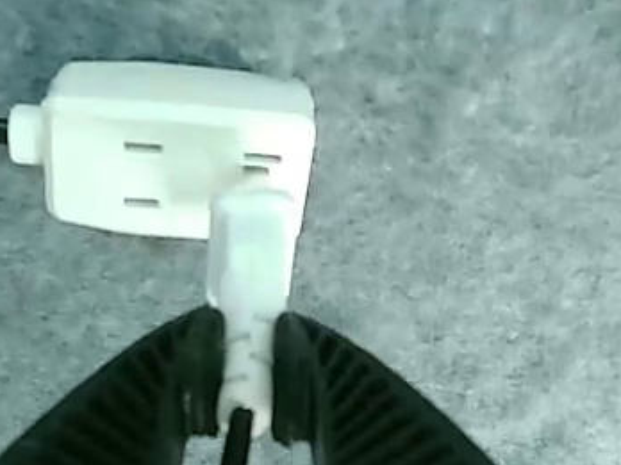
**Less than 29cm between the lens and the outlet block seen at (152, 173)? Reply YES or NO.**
YES

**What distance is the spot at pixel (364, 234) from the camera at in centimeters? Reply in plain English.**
17.9cm, roughly.

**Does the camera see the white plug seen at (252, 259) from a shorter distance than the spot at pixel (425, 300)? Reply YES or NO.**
YES

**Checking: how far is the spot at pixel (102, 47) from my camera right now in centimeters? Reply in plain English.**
I'd estimate 15.0cm.

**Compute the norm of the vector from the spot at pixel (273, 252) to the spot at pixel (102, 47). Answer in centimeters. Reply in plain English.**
Estimated: 5.4cm.

